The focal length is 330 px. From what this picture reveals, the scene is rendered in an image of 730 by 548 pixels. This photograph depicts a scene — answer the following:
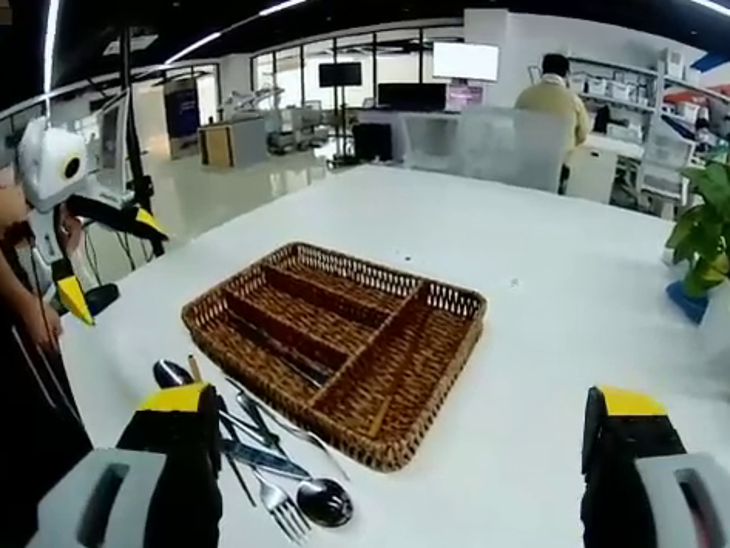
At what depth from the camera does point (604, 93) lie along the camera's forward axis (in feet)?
10.289

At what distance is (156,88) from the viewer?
4810mm

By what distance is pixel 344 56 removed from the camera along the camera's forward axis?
523.5 centimetres

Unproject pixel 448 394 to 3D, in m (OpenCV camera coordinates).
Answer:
(0.092, 0.139, 0.345)

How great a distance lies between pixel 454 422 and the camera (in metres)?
0.315

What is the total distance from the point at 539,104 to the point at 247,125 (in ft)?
14.936

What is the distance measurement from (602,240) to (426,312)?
0.524 metres

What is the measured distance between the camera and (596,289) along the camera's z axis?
475 millimetres

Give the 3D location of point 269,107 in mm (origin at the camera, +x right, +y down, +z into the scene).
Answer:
(-1893, -3108, 5433)

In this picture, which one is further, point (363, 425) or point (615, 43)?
point (615, 43)

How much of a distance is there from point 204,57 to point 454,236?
735.7 centimetres

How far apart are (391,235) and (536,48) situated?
4.972 m

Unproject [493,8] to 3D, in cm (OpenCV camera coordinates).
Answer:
(192.1, -415.7, 355.2)

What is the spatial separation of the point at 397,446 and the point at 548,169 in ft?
3.711

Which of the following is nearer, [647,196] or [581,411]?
[581,411]

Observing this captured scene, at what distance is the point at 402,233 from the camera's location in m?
0.695

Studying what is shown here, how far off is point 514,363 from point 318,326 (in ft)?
0.875

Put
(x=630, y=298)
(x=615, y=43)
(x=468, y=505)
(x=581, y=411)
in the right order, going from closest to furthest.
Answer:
(x=468, y=505)
(x=581, y=411)
(x=630, y=298)
(x=615, y=43)

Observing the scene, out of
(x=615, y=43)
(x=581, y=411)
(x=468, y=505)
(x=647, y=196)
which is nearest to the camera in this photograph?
(x=468, y=505)

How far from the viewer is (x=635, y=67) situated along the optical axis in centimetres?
275.1

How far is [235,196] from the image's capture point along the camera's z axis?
12.184 ft

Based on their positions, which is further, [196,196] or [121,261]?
[196,196]

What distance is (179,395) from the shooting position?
0.090 metres
